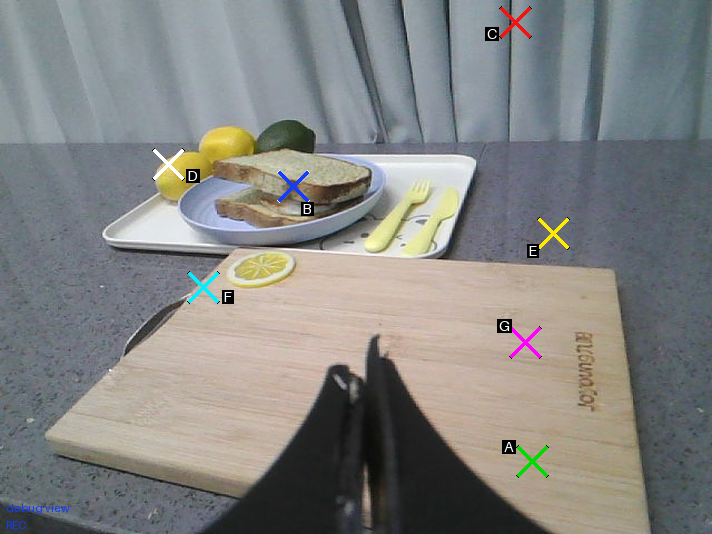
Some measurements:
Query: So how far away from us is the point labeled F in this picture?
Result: Approx. 18.3 inches
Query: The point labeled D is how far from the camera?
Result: Approx. 26.1 inches
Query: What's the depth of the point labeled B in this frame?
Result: Approx. 20.6 inches
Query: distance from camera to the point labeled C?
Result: Approx. 26.8 inches
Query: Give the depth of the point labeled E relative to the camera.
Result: Approx. 20.4 inches
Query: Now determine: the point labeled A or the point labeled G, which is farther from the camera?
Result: The point labeled G
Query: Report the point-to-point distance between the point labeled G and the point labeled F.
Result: Approx. 10.4 inches
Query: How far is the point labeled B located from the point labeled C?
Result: Approx. 14.7 inches
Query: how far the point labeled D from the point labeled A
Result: Approx. 21.3 inches
